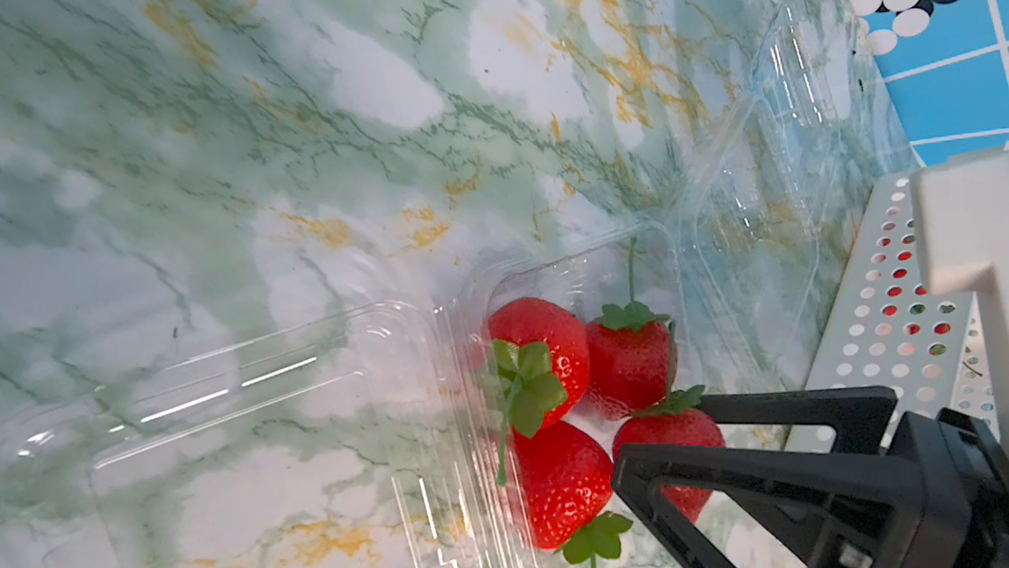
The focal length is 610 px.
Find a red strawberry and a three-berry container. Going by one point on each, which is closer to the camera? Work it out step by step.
Red strawberry: pixel (559, 322), depth: about 19.4 cm
Three-berry container: pixel (245, 515), depth: about 15.9 cm
Comparison: 15.9 < 19.4
Closer: three-berry container
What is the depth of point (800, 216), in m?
0.380
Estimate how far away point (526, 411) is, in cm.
18.7
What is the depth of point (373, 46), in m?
0.181
